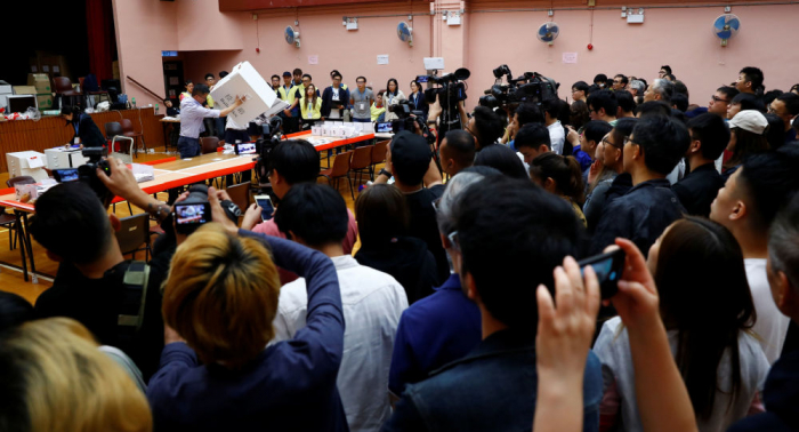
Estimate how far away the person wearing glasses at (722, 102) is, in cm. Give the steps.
Endpoints: (728, 85), (715, 113)
True span ≈ 29.1 cm
Span in pixels = sqrt((728 - 715)^2 + (113 - 85)^2) = 31 px
Focal length ≈ 560 px
Distance from the camera = focal length * true span / span in pixels = 560 * 29.1 / 31 = 525.7 cm
